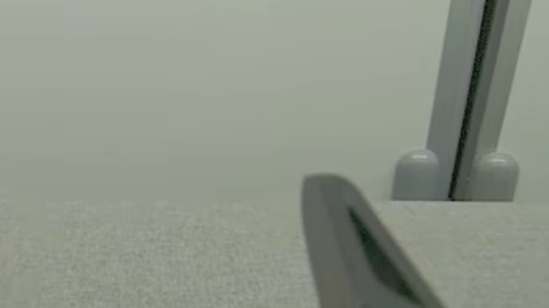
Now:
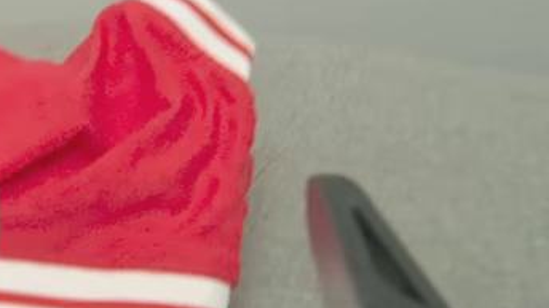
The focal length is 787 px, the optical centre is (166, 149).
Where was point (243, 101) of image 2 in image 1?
out of view
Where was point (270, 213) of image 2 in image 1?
out of view
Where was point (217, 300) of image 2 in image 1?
out of view
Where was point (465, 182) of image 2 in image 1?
out of view
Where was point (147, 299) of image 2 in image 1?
out of view
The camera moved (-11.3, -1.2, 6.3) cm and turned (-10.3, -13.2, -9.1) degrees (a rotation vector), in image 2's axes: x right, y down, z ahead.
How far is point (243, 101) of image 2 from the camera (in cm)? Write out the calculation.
In image 1: out of view, so can't triangulate
Depth: about 24.9 cm
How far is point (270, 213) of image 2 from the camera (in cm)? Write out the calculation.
In image 1: out of view, so can't triangulate
Depth: about 27.5 cm
